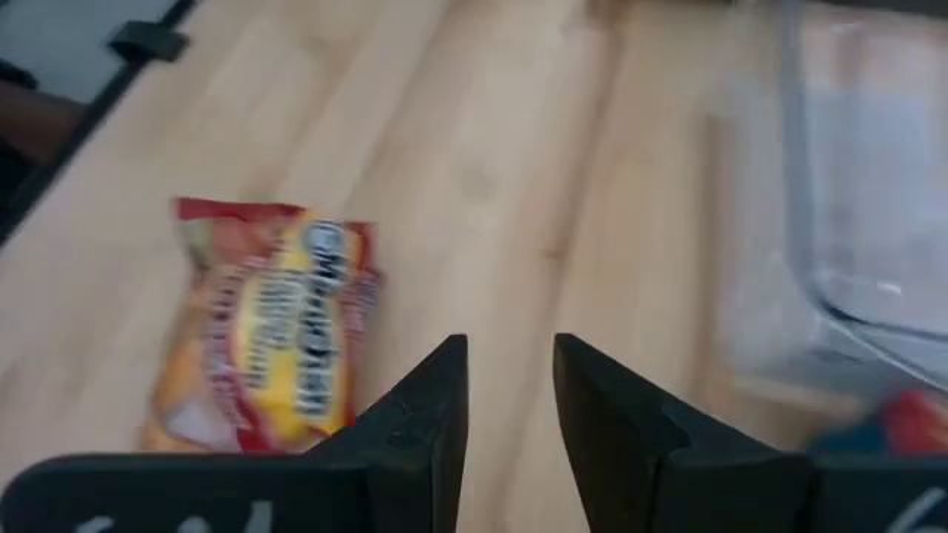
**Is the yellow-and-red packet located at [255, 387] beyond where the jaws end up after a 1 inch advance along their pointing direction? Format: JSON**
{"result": true}

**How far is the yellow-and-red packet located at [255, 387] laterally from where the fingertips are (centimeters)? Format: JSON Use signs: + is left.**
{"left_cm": 10.2}

